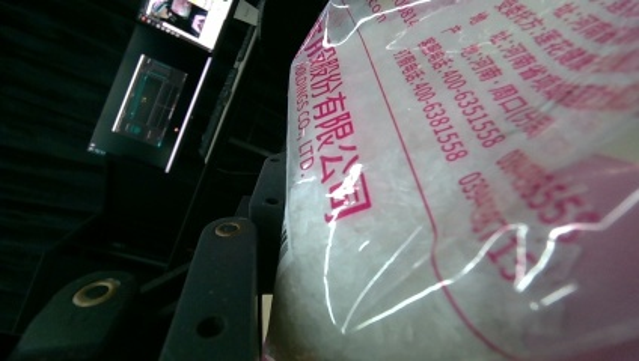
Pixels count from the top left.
### What distance is there between the spot at 103,152 and the spot at 365,36 (m)?
1.858 m

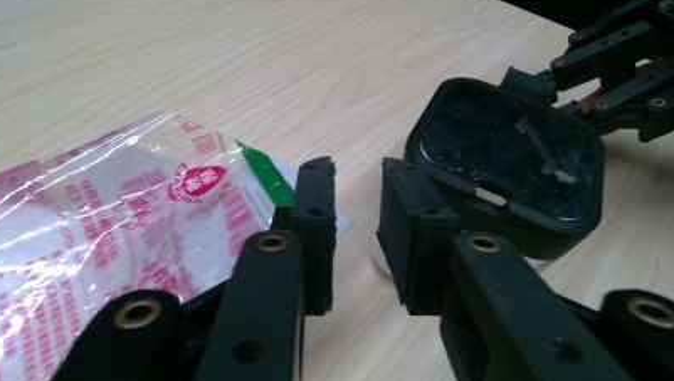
### What distance is there between the spot at 328,140 and the spot at 402,108 (m)?
0.074 m

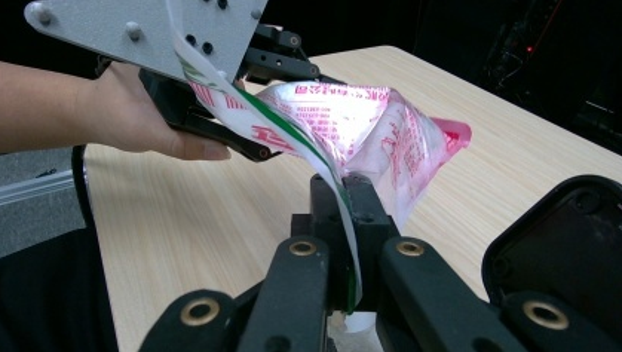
### What distance is there between the spot at 74,94 and the spot at 291,207 (m)?
0.196 m

